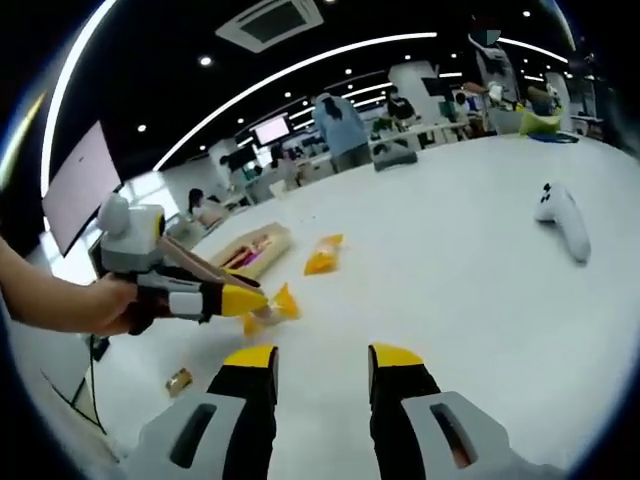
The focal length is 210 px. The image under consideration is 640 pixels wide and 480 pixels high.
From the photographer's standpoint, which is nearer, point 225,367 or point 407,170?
point 225,367

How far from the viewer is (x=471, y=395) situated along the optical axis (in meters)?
0.083

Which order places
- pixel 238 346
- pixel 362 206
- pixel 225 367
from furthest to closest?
pixel 362 206
pixel 238 346
pixel 225 367

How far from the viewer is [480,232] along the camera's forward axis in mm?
212

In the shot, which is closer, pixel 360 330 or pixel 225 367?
pixel 225 367

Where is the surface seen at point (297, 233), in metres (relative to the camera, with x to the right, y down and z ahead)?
(-0.058, -0.031, 0.460)

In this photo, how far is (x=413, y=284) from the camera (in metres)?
0.196

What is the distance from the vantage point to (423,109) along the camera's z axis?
3.789 m

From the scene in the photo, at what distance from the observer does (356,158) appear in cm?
200.5

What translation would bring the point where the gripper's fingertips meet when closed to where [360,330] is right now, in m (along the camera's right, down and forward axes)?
(0.021, 0.017, 0.047)

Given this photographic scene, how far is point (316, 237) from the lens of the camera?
0.397 meters

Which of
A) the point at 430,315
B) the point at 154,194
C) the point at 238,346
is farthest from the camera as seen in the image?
the point at 154,194

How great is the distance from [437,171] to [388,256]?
0.384 m

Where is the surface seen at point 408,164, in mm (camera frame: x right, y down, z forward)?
(296, -292, 659)

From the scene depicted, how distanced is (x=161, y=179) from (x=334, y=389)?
572.8cm

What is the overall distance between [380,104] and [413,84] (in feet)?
3.628

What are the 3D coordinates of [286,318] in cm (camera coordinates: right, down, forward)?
(-4.2, 7.9, 22.4)

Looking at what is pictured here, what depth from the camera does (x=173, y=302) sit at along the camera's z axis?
0.478 ft

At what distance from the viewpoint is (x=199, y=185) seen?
15.157ft

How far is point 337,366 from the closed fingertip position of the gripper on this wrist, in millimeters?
45

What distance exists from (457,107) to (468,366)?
4.623 meters

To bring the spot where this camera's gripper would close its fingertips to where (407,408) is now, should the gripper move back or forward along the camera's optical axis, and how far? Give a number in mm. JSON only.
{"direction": "back", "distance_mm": 80}

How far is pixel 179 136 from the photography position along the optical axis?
3.440 meters

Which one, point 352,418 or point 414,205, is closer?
point 352,418

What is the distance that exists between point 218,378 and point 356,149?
217.5 centimetres

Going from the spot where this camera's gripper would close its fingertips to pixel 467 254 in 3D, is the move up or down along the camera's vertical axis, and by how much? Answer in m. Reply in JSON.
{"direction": "up", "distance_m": 0.048}

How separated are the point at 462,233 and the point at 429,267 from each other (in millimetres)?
77
